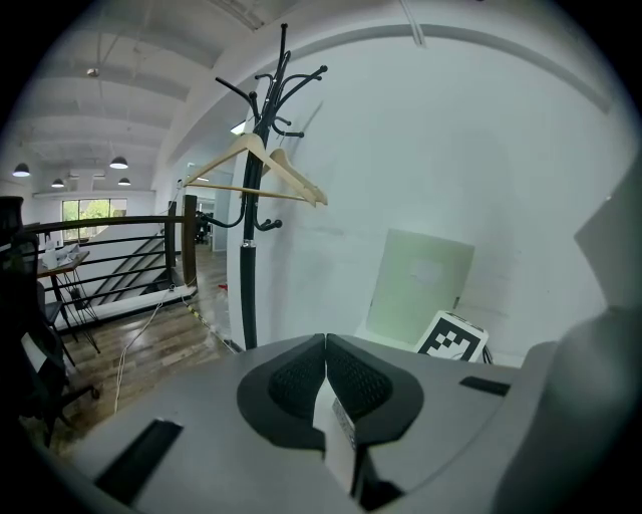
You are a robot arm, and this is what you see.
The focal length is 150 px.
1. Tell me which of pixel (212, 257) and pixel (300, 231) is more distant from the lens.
Pixel (212, 257).
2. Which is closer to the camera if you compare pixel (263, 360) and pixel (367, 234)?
Pixel (263, 360).
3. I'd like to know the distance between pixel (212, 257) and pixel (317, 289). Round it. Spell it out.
Four hundred two centimetres.
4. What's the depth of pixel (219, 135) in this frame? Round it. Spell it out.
Two hundred seventy-three centimetres.
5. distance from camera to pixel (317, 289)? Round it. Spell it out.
Sixty centimetres.
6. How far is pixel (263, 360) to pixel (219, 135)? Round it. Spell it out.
Four hundred eighty-eight centimetres.
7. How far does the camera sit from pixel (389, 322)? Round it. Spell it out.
Forty-one centimetres.
